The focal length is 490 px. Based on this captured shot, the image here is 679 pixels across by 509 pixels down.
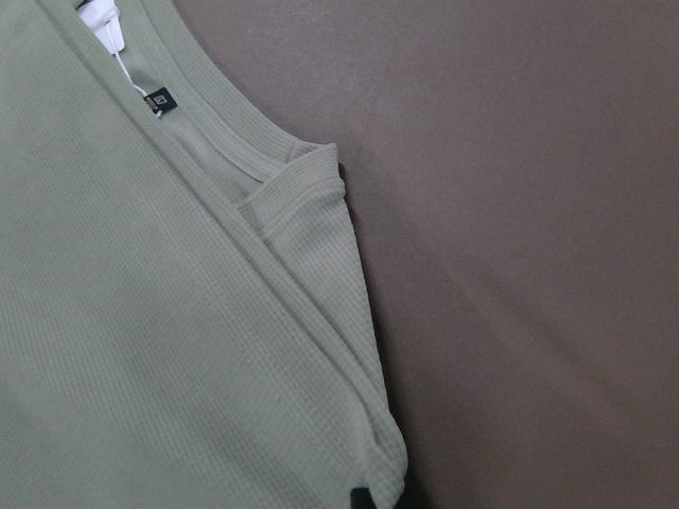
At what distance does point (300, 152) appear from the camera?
0.707ft

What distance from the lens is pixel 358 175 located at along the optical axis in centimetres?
21.3

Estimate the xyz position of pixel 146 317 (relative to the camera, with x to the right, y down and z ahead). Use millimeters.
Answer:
(-83, 28, 210)

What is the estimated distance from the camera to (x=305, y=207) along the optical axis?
0.206 metres

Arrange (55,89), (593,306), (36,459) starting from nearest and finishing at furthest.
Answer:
(593,306) → (36,459) → (55,89)

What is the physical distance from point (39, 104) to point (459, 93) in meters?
0.212

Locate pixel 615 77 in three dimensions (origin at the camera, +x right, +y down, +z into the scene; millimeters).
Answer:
(113, -72, 200)

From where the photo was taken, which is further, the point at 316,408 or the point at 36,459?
the point at 36,459

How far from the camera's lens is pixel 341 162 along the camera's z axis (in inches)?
8.47

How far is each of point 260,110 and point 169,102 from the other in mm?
48

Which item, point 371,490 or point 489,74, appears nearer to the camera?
point 371,490

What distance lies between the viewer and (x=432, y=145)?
0.209 m

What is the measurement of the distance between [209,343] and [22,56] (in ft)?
0.645

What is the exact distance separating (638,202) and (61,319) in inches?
9.77

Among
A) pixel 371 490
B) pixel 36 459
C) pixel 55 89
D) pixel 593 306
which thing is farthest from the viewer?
pixel 55 89

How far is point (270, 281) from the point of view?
0.643ft

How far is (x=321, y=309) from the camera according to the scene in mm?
192

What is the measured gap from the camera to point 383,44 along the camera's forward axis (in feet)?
0.737

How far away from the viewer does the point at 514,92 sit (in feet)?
0.681

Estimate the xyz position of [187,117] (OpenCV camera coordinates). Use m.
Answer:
(-0.074, -0.065, 0.235)

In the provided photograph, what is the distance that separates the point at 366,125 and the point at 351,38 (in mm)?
45

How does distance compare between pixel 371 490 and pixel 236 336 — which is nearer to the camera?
pixel 371 490

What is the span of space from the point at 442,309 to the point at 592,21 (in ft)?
0.453
